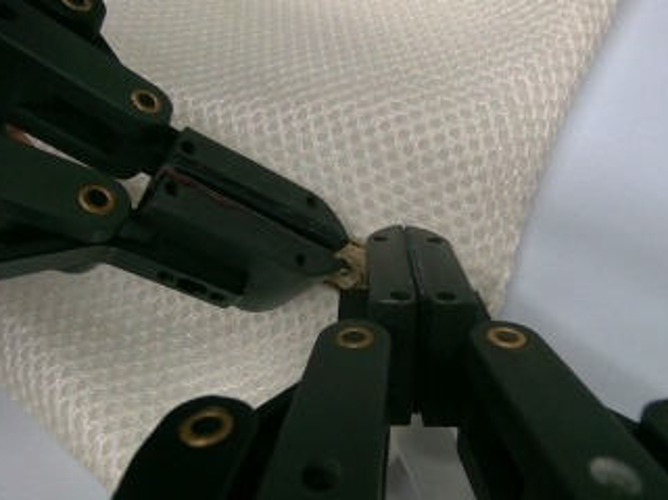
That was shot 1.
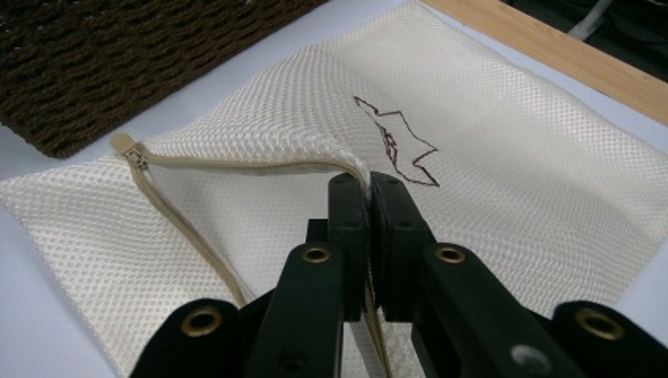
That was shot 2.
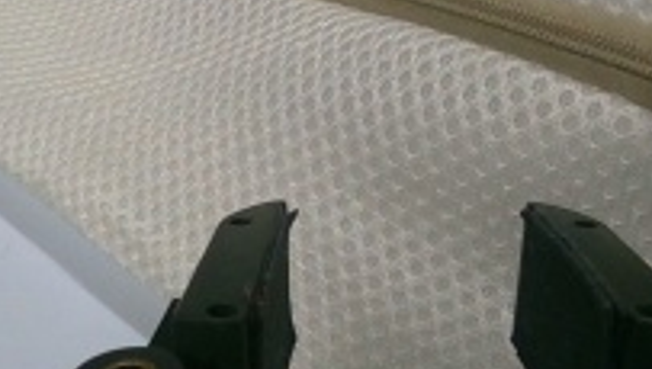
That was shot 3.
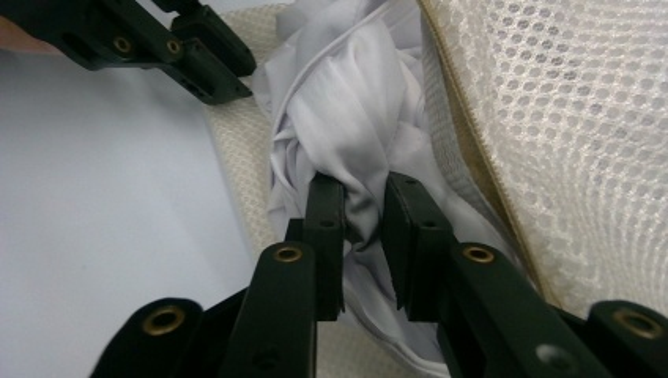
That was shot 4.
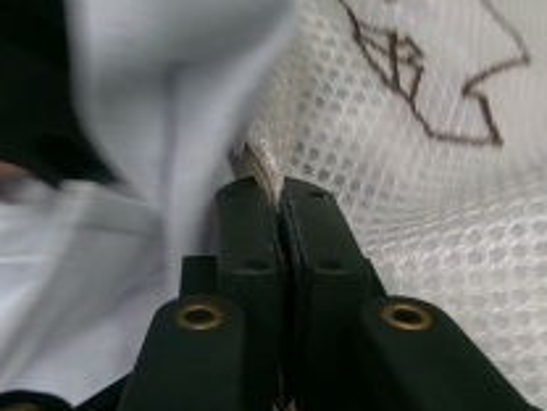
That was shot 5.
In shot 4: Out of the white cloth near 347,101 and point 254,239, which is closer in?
The white cloth near 347,101.
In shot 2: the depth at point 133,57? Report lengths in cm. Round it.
25cm.
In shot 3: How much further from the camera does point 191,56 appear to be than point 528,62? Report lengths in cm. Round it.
5cm.
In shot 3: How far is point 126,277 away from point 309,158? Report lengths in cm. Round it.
6cm.
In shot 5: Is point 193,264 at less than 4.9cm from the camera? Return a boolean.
False
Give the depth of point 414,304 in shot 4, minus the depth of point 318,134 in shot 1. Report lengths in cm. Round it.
-5cm.
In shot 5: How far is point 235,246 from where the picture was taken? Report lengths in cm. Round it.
9cm.
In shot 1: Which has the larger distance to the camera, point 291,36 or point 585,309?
Point 291,36.
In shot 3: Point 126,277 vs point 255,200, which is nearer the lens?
Point 255,200.
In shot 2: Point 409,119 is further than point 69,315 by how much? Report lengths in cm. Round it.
7cm.
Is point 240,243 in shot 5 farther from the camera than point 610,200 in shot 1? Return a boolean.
False
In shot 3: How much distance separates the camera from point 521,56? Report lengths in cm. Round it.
13cm.
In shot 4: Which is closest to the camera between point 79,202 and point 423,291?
Point 423,291.
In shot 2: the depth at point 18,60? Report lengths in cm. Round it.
21cm.
